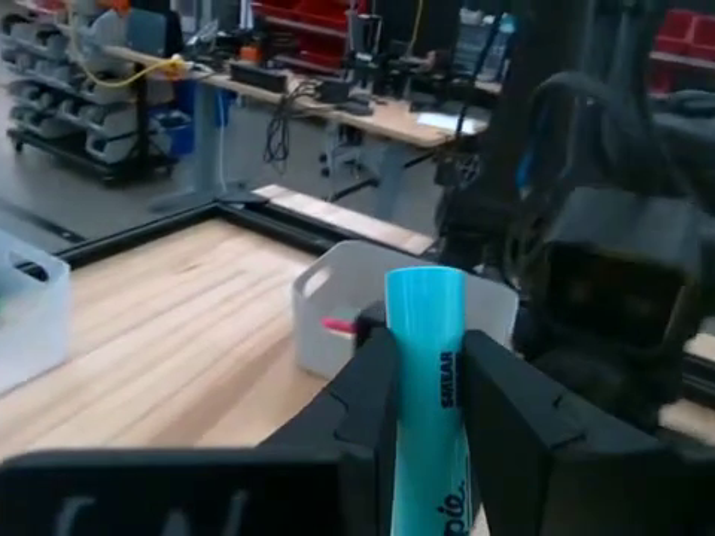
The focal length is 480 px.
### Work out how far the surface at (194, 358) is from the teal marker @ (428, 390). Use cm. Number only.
39.4

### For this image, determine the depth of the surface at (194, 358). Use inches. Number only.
17.8

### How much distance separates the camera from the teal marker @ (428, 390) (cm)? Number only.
9.8

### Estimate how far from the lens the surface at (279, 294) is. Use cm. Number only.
56.8

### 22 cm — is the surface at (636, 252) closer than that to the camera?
Yes.

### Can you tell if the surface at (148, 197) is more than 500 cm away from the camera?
No.

